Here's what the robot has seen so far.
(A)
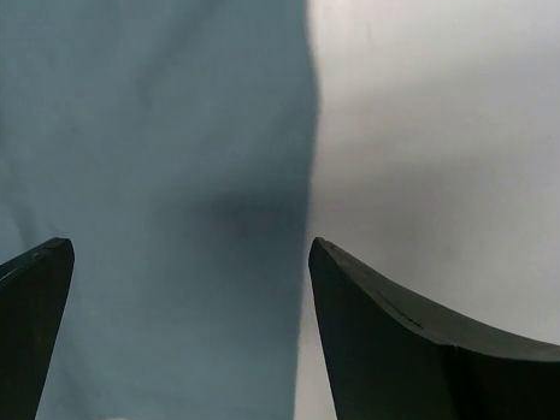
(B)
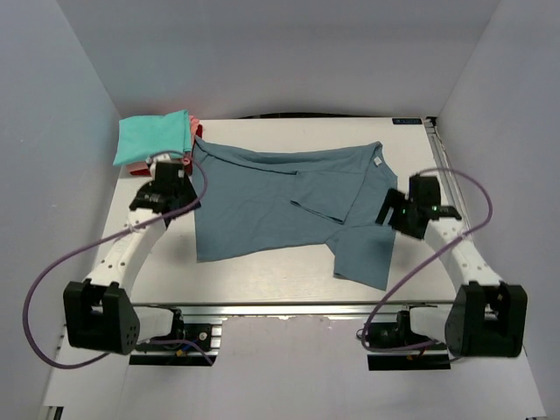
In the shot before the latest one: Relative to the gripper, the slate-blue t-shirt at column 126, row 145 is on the left.
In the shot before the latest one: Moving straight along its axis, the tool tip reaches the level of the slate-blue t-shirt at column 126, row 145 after 8.0 cm.
